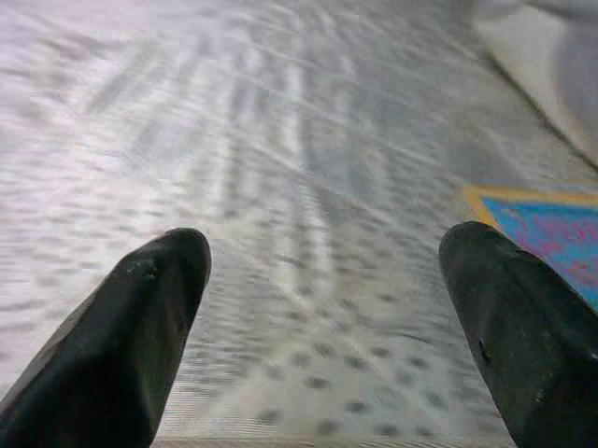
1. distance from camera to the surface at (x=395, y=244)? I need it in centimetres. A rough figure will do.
about 26 cm
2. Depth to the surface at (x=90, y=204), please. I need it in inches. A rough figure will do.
about 11 in
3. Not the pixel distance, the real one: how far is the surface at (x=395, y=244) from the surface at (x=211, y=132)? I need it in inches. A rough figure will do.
about 8 in
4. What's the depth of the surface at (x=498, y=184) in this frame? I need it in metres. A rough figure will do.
about 0.33 m
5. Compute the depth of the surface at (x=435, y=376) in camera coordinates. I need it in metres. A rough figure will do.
about 0.20 m
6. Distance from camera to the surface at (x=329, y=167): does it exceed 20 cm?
yes
